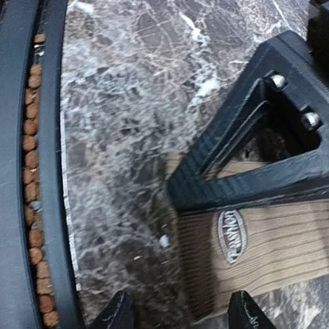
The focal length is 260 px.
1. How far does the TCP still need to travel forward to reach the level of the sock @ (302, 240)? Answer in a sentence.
The along-axis distance from the fingertips to the sock @ (302, 240) works out to 0.048 m.
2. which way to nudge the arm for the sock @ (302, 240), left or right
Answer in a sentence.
To line up with the sock @ (302, 240), the gripper must shift right.
